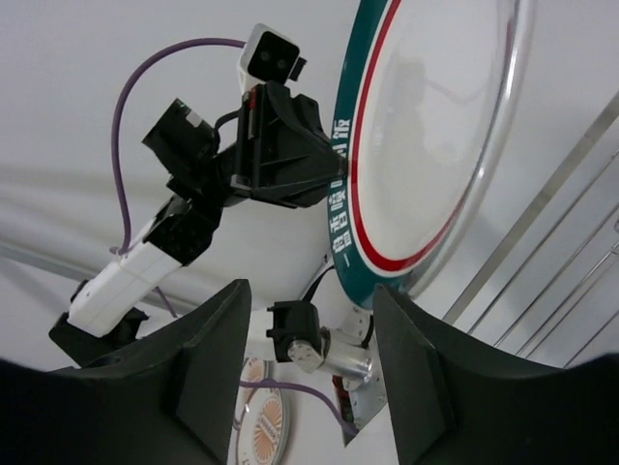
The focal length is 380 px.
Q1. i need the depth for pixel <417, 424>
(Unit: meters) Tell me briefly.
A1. Looking through the camera, pixel <417, 424> is about 0.09 m away.

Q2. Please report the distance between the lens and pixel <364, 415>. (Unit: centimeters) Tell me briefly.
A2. The estimated depth of pixel <364, 415> from the camera is 55 cm.

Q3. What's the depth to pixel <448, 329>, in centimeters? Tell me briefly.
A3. The depth of pixel <448, 329> is 10 cm.

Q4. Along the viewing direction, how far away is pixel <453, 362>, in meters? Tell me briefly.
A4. The z-distance from the camera to pixel <453, 362> is 0.07 m.

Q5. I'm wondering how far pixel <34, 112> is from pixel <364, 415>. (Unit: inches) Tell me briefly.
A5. The Euclidean distance from pixel <364, 415> to pixel <34, 112> measures 30 in.

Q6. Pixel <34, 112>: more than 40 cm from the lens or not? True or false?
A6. True

